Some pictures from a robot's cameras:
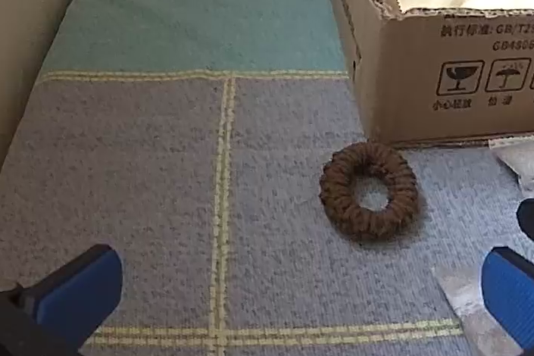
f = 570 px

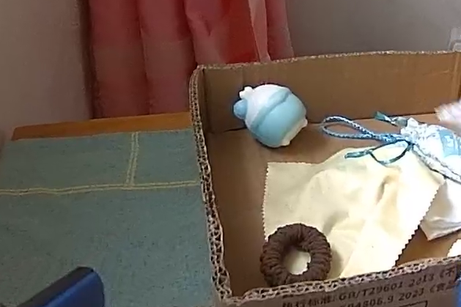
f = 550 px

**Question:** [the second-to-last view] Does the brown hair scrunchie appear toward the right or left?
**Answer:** right

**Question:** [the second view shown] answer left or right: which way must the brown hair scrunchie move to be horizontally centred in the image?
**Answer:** left

